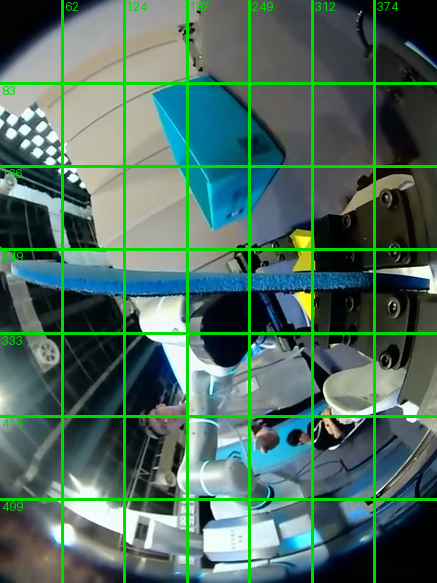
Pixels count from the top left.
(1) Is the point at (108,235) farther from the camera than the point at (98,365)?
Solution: no
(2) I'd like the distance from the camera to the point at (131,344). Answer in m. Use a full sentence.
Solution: The point at (131,344) lies at roughly 5.70 m from the camera.
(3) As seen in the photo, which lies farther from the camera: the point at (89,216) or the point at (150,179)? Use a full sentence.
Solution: Comparing how far the point at (89,216) and the point at (150,179) are from the camera, the farther is the point at (89,216).
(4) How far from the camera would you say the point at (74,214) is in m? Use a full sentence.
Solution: The depth of the point at (74,214) is 4.61 m.
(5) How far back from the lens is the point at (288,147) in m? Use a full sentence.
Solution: The camera depth at the point at (288,147) is 0.24 m.
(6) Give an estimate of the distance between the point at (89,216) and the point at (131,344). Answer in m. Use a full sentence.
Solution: The real-world distance between the point at (89,216) and the point at (131,344) is approximately 4.62 m.
